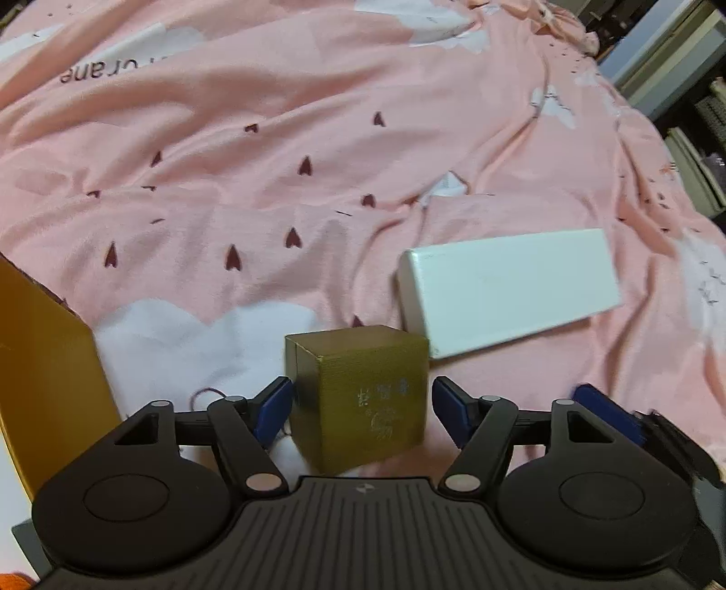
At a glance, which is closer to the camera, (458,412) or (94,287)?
(458,412)

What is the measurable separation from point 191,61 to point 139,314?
0.19 meters

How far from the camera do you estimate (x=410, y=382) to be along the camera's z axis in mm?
132

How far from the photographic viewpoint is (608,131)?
42.8 centimetres

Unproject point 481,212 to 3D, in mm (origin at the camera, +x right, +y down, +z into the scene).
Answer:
(79, -62, 214)

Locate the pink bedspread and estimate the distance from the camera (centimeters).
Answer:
[272, 159], 22.2 centimeters

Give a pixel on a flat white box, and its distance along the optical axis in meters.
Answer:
(507, 290), 0.180 meters

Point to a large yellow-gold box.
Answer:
(41, 371)

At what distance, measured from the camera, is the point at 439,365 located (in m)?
0.19

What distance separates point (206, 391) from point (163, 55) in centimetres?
29.5

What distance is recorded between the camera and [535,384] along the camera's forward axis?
185mm

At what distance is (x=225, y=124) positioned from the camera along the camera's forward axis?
20.9 centimetres

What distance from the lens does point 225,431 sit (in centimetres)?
7.8

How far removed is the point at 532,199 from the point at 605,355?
130 millimetres

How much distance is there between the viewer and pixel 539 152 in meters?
0.31

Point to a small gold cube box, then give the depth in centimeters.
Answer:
[358,400], 12.2 centimeters

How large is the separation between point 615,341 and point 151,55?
0.46 m

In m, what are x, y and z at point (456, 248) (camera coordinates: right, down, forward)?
(0.050, -0.031, 0.180)

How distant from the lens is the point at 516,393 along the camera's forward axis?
18.4 centimetres

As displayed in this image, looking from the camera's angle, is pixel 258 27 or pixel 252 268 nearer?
pixel 252 268

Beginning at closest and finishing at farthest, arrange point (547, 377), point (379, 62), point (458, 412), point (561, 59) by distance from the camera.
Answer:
point (458, 412)
point (547, 377)
point (379, 62)
point (561, 59)
